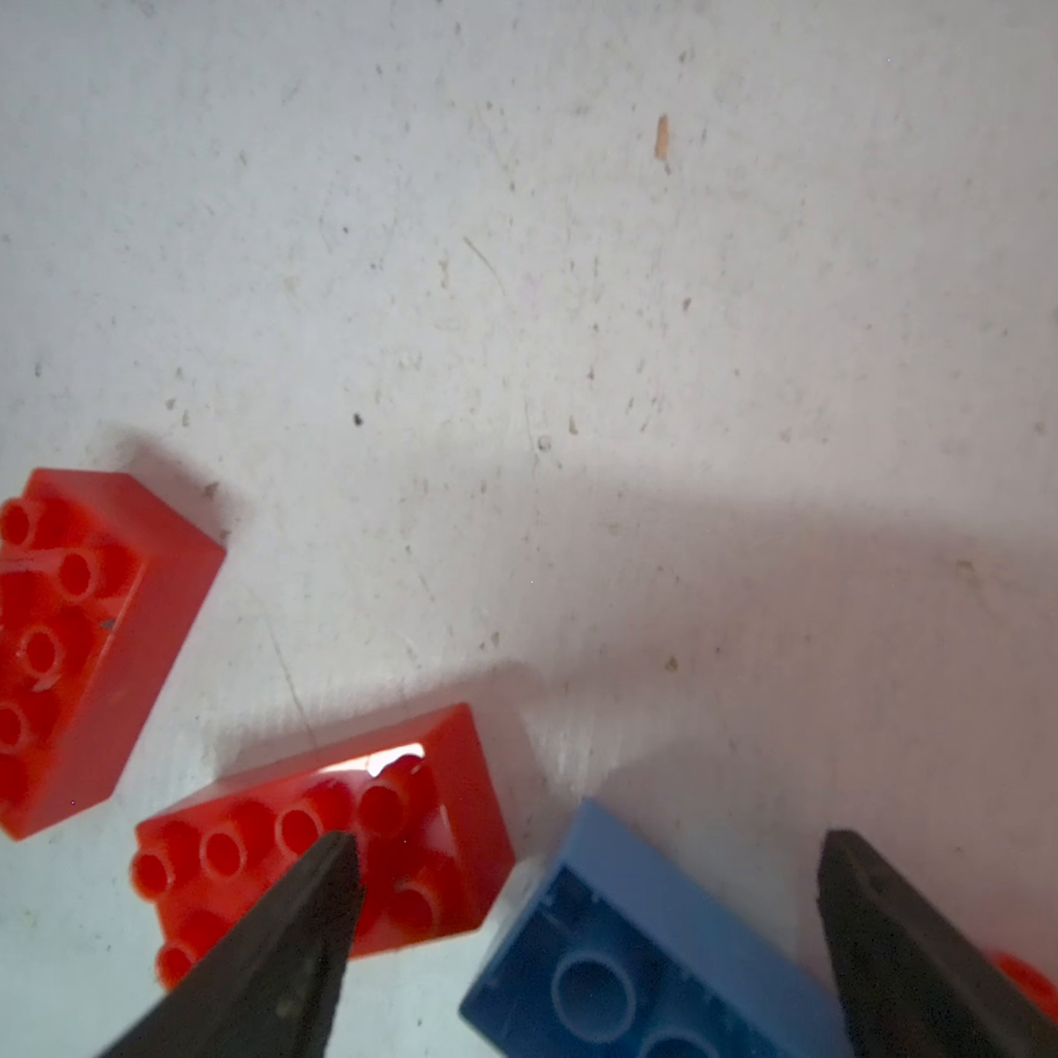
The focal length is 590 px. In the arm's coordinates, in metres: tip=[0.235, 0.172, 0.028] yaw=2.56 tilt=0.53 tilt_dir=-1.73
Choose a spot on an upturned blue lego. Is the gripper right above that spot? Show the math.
Upturned blue lego: pixel (629, 962)
Spot straight below the gripper: (575, 864)
Error right in the image ≈ 0.009 m
Error up in the image ≈ -0.012 m
Image right, in the arm's axes = (cos(yaw), sin(yaw)) = (cos(2.56), sin(2.56)) = (-0.836, 0.549)
Image up, in the arm's axes = (-sin(yaw), cos(yaw)) = (-0.549, -0.836)
Move = error right × image right + error up × image up = 0.009 × (-0.836, 0.549) + (-0.012) × (-0.549, -0.836) = (-0.001, 0.015) m
Goal = tip + move = (0.235, 0.172) + (-0.001, 0.015) = (0.234, 0.187) m
Length of the move = √((-0.001)² + 0.015²) = 0.015 m
Lined up (within 0.02 m)? 0.015 < 0.02, so yes
